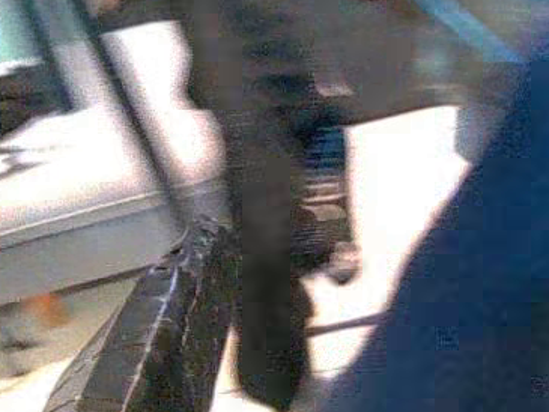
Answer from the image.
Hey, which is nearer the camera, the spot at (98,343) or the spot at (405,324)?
The spot at (98,343).
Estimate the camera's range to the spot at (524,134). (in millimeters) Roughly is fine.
84 millimeters.
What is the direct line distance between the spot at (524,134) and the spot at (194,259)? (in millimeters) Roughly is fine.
52 millimeters.
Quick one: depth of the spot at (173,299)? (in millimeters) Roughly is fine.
83 millimeters.
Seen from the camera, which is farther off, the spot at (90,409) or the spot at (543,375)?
The spot at (543,375).
